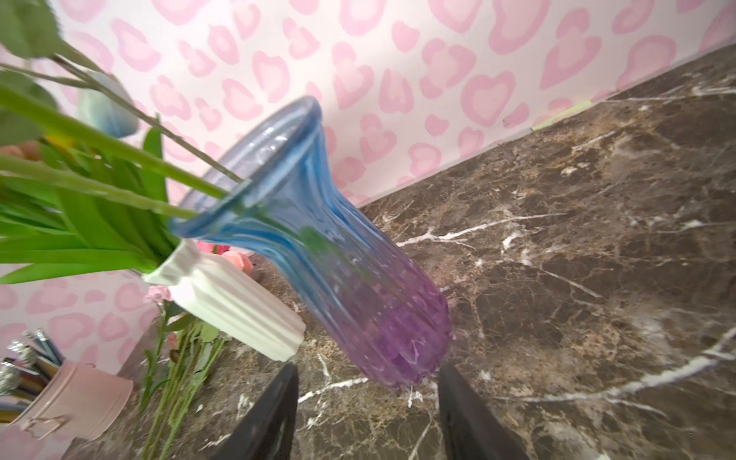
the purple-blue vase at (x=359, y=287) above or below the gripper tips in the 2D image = above
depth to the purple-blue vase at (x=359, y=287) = 17 centimeters
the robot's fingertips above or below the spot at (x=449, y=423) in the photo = above
